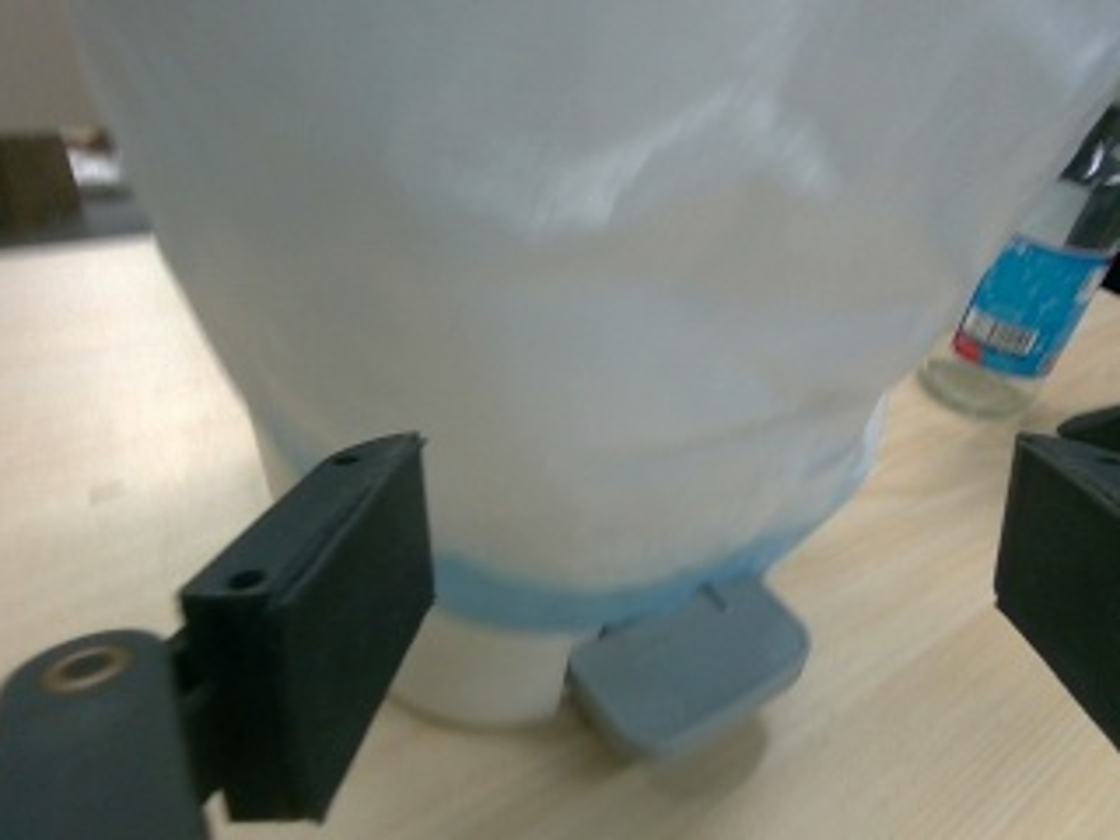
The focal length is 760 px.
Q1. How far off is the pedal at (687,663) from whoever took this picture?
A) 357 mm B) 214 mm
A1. B

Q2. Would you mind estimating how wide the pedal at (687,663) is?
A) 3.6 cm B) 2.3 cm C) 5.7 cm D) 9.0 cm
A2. A

